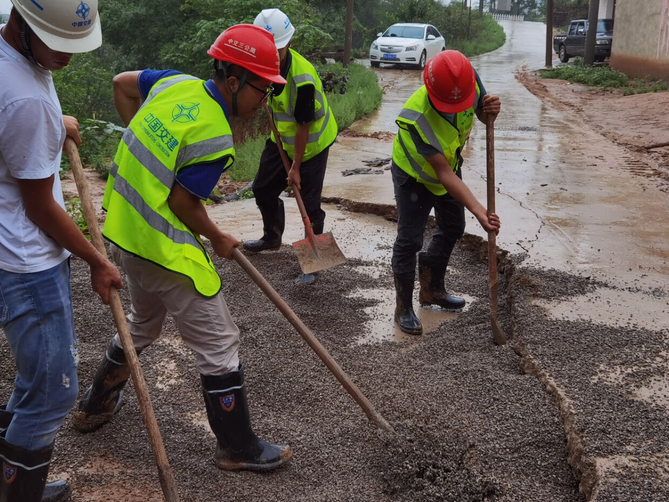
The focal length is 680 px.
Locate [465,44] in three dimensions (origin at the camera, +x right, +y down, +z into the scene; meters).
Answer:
(5.84, -9.20, 29.81)

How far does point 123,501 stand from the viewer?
2476mm

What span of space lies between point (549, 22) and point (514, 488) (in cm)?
2248

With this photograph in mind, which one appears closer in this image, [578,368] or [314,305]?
[578,368]

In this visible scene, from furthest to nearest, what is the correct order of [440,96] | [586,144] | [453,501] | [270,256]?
[586,144] > [270,256] > [440,96] > [453,501]

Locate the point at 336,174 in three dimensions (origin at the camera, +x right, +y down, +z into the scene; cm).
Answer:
(2, -87, 764)

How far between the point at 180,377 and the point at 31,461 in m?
1.26

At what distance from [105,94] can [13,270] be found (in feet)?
51.1

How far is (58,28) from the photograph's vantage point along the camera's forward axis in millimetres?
1821

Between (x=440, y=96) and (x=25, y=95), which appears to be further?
(x=440, y=96)

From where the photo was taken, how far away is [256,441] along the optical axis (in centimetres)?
254

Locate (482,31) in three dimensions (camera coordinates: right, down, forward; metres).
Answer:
(7.82, -11.59, 35.37)

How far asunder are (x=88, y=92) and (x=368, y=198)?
424 inches

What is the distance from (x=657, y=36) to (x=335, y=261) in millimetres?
14440

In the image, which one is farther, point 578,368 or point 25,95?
point 578,368

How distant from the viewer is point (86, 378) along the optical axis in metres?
3.22

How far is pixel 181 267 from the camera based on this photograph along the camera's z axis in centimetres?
224

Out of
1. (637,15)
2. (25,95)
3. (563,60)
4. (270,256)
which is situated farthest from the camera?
(563,60)

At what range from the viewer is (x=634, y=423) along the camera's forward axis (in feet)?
8.70

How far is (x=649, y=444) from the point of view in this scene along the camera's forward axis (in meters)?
2.54

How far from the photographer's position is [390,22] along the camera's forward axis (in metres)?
32.9

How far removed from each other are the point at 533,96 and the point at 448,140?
12.5 m

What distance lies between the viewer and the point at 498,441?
2.68 metres
